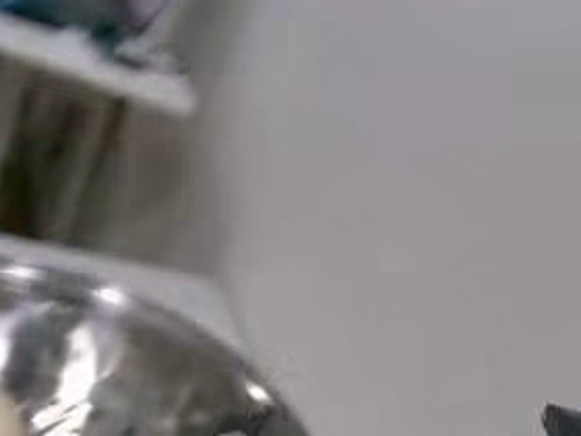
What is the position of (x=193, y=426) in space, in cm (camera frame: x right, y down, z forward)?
(-6.1, 13.5, 44.1)

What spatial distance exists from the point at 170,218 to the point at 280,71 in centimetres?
36.8

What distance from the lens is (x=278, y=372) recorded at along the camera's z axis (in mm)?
813

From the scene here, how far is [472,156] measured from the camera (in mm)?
626

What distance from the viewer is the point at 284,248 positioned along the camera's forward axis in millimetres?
882

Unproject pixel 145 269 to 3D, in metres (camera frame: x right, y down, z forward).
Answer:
(-0.187, 0.070, 0.926)

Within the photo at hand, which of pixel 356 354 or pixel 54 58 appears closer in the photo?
pixel 356 354

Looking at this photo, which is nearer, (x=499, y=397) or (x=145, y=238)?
(x=499, y=397)

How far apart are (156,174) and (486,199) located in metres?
0.89

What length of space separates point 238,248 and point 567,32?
570 mm

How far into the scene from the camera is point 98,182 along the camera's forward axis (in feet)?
5.62

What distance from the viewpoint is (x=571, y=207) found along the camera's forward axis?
1.666 feet

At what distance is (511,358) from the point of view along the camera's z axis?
523 mm

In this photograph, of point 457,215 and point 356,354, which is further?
point 356,354

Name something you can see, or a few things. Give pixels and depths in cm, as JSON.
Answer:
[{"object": "steamer", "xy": [25, 292], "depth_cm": 43.1}]

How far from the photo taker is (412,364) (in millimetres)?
625

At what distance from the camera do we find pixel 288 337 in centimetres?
81.9

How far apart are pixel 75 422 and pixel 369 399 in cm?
32.7
